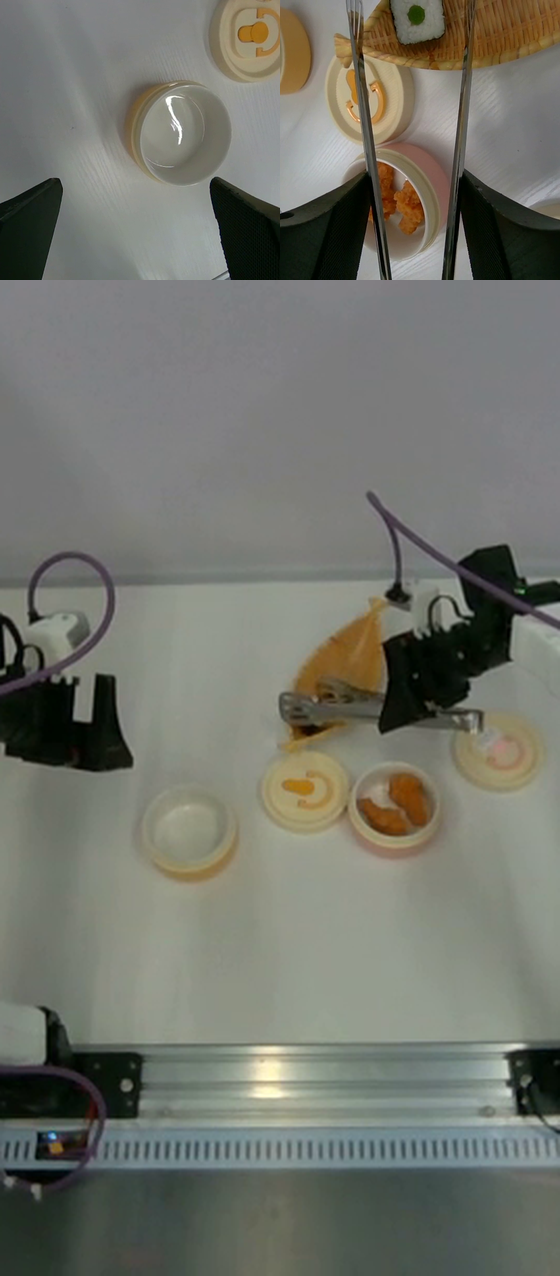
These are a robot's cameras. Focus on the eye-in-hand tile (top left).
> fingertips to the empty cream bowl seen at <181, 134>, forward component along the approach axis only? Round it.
The fingertips would draw level with the empty cream bowl seen at <181, 134> after a forward move of 14 centimetres.
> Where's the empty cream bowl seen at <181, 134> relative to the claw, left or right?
To line up with the empty cream bowl seen at <181, 134>, the gripper must shift right.
